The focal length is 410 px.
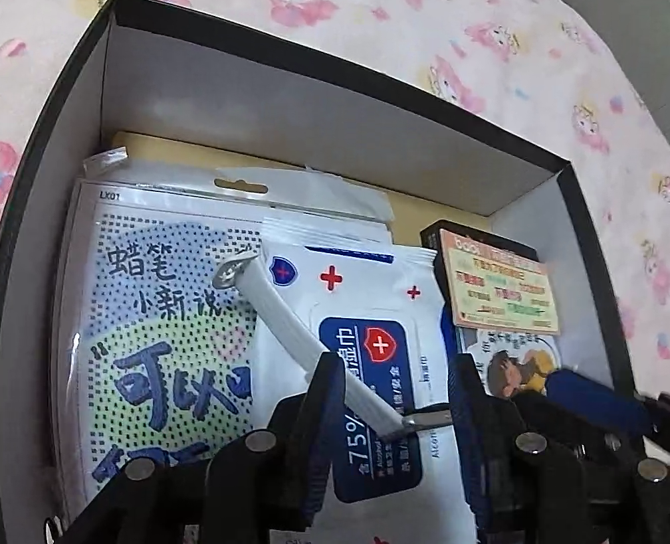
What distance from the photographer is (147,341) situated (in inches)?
5.92

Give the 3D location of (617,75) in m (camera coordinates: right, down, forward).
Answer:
(0.447, -0.323, 0.487)

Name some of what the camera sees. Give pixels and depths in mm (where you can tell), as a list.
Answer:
- white cable (290, 320)
- orange card (500, 287): 223 mm
- clear bag (164, 333)
- black box (330, 121): 199 mm

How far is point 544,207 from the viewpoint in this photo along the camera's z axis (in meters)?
0.263

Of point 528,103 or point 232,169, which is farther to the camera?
point 528,103

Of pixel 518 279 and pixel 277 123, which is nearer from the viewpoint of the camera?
pixel 277 123

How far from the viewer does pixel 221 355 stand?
162 millimetres

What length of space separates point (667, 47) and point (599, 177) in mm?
554

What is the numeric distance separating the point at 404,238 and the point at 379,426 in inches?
5.20

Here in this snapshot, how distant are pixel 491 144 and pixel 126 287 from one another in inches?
8.16

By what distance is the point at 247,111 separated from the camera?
0.188 meters

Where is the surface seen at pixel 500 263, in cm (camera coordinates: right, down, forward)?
(9.9, -0.5, 23.2)

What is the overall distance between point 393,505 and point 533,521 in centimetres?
10.5

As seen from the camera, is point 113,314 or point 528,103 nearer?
point 113,314

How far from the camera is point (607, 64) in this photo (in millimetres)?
488

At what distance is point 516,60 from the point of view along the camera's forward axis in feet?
1.474

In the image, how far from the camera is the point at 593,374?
21.5cm

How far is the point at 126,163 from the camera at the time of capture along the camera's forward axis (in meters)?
0.177
